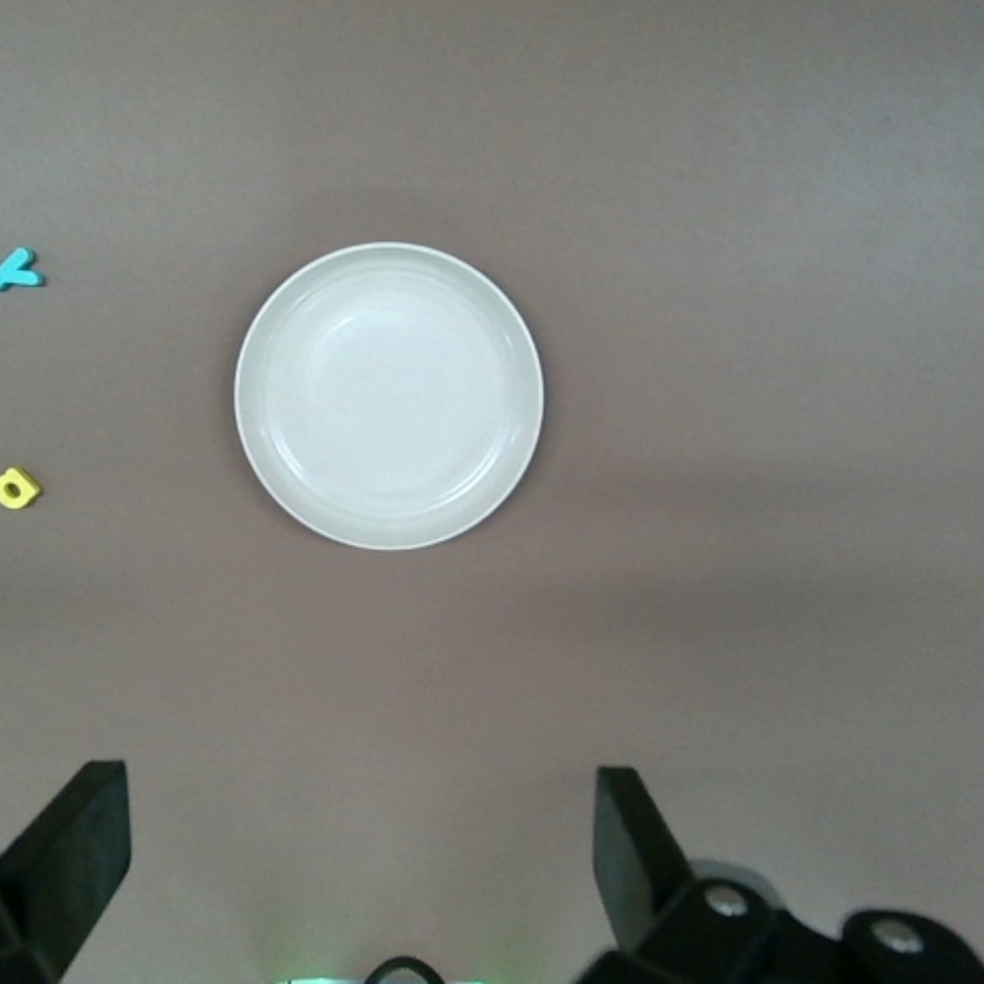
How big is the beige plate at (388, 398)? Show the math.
True span ≈ 19.9 cm
Edge pixels: (234, 396), (544, 396)
Apparent span = 544 − 234 = 310 px
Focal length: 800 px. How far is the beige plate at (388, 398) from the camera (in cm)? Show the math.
Depth = focal length × true span ÷ apparent span = 800 × 19.9 ÷ 310 = 51.4 cm
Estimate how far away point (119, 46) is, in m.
0.48
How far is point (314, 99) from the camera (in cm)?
48.7
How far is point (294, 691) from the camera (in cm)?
58.6
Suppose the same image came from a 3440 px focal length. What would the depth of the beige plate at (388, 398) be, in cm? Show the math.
Depth = focal length × true span ÷ apparent span = 3440 × 19.9 ÷ 310 = 220.8 cm
